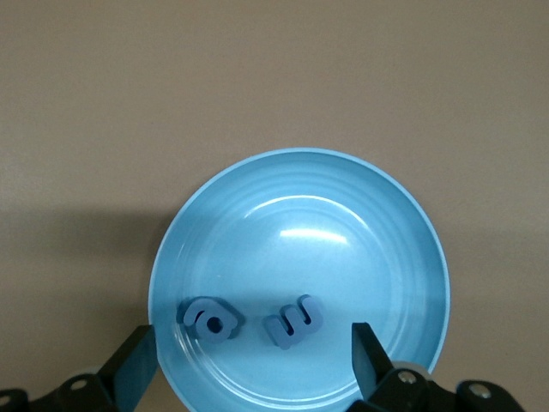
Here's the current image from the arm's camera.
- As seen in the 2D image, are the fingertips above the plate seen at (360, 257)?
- No
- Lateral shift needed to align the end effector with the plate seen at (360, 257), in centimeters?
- Right 7.2cm
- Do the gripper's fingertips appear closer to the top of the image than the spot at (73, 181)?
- No
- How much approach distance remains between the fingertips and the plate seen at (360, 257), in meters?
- Approximately 0.075m
